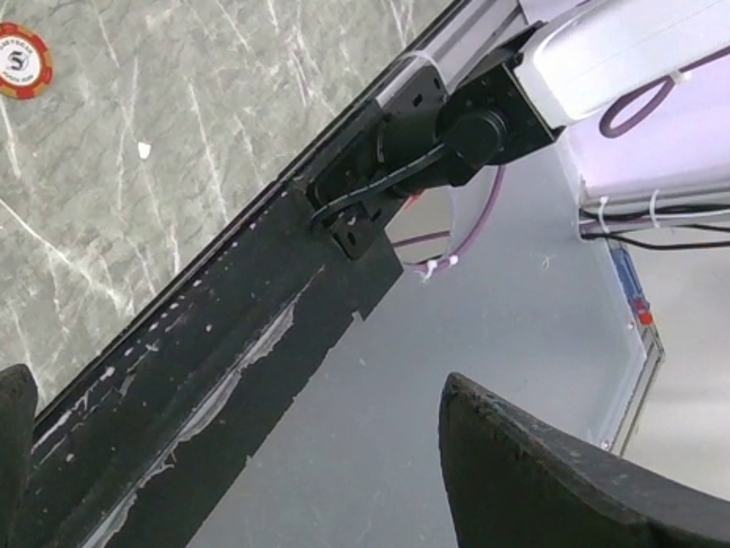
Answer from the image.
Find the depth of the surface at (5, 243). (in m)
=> 0.334 meters or so.
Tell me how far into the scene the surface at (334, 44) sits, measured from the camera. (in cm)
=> Around 53.7 centimeters.
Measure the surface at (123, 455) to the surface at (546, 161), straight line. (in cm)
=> Looks like 57.1 centimeters.
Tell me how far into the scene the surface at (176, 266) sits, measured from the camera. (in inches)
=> Depth: 16.3 inches.
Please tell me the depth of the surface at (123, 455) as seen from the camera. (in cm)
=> Estimated at 37.5 centimeters.
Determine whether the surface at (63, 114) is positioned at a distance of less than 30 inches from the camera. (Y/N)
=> Y.
